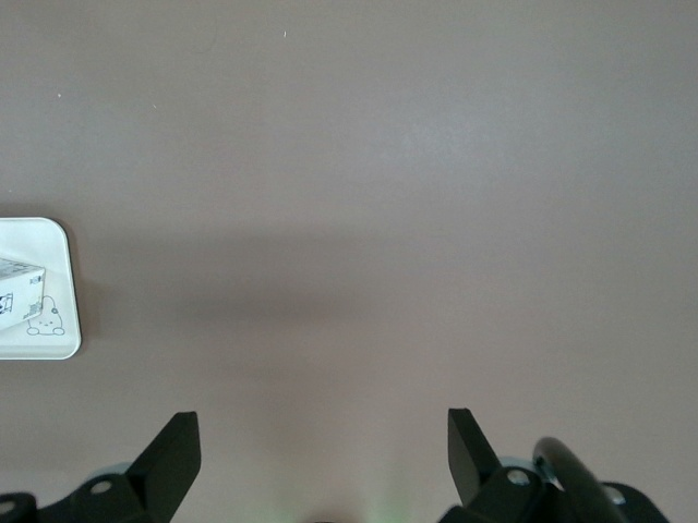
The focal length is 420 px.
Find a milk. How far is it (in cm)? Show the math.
Location: (16, 288)
Edge pixels: (22, 263), (22, 321)
Span in pixels = 321 - 263 = 58 px
Physical span ≈ 8.5 cm
Distance from the camera = focal length × physical span / span in pixels = 420 × 8.5 / 58 = 61.6 cm
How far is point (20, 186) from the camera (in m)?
0.609
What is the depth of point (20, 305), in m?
0.595
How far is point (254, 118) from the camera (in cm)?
57.5
